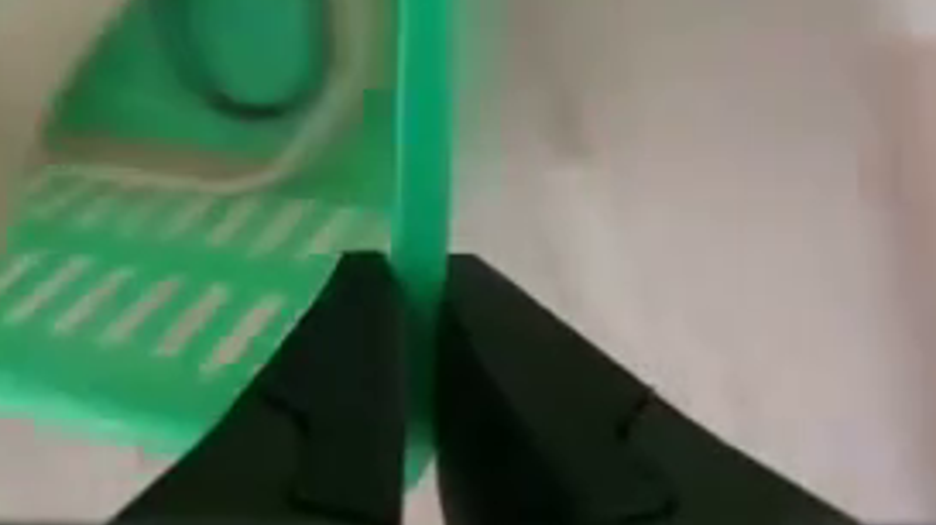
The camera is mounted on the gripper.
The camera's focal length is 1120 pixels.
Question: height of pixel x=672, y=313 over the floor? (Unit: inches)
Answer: roughly 0.0 inches

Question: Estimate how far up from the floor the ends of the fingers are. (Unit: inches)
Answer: roughly 2.6 inches

